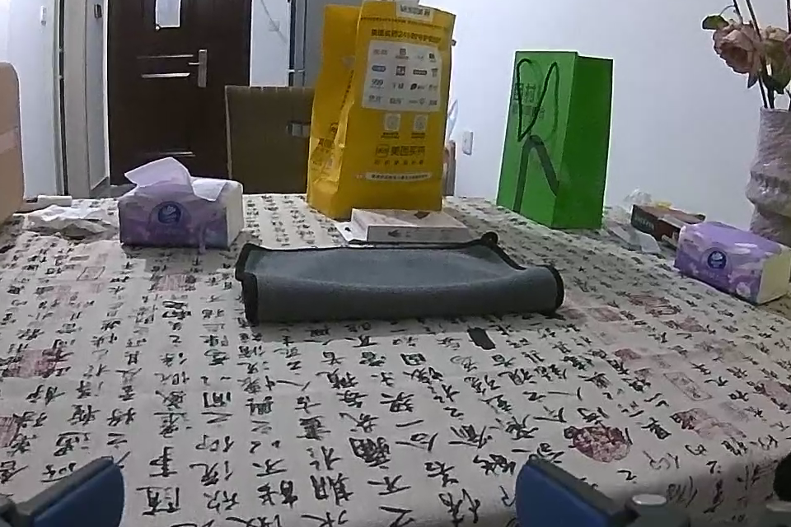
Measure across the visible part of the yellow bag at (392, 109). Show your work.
Real span ≈ 19.0 cm
Endpoints: (313, 105), (446, 113)
Span in pixels = √((446 - 313)² + (113 - 105)²) = 133 px
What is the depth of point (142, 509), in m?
0.283
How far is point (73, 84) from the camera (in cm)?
388.9
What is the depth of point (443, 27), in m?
0.778
